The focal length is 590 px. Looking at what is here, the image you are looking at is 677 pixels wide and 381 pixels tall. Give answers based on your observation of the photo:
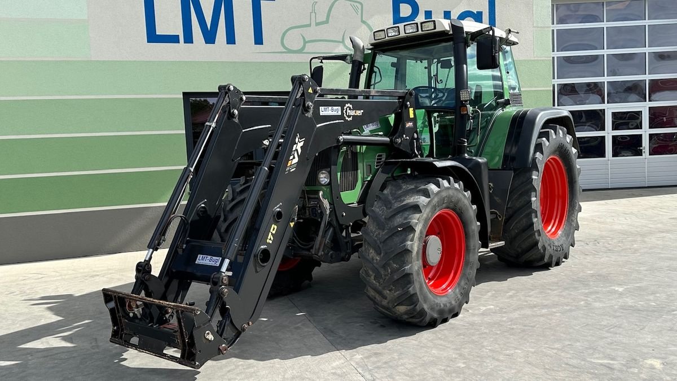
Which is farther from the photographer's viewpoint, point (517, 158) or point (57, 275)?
point (57, 275)

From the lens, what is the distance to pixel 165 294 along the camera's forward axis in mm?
4324

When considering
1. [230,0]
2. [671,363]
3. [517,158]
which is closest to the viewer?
[671,363]

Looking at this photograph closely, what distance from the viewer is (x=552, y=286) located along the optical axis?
561cm

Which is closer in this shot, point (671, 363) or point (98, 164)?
point (671, 363)

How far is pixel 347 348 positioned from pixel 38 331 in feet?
9.08

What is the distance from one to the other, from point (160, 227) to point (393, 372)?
1.93 m

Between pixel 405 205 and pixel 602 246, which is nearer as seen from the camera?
pixel 405 205

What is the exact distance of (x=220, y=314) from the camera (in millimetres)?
3807

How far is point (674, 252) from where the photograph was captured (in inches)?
265

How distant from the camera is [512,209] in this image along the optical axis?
237 inches

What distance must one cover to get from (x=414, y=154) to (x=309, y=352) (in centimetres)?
217

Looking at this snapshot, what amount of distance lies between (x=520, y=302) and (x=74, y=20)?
6784 millimetres

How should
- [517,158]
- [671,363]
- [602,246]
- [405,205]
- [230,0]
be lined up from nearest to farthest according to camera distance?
1. [671,363]
2. [405,205]
3. [517,158]
4. [602,246]
5. [230,0]

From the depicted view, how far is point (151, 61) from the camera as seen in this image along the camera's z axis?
8.45 m

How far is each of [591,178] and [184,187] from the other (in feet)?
34.3

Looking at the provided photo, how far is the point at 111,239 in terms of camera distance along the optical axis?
8.38 metres

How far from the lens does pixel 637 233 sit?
7848 mm

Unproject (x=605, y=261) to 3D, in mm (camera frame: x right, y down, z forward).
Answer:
(2936, 775, 6480)

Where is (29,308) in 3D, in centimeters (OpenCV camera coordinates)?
(-305, 116, 582)

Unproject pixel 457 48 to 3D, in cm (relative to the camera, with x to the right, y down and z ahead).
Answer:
(111, -132, 551)

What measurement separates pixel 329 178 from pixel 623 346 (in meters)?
2.51

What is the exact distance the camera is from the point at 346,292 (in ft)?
19.1
